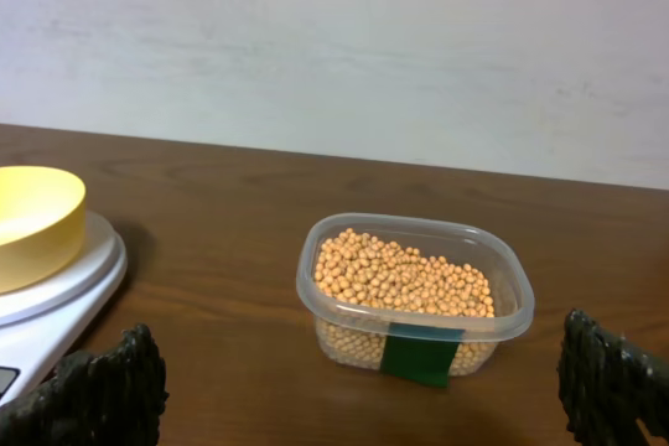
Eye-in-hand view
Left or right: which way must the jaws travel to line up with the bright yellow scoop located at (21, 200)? left
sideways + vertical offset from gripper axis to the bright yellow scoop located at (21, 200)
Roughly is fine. left 27 centimeters, down 5 centimeters
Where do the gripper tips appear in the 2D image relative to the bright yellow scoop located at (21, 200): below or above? below
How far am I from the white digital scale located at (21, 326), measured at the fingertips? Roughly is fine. ~28 centimeters
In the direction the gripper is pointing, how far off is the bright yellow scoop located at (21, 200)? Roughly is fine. ~23 centimeters
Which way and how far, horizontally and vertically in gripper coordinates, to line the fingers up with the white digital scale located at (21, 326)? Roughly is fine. left 22 centimeters, down 11 centimeters
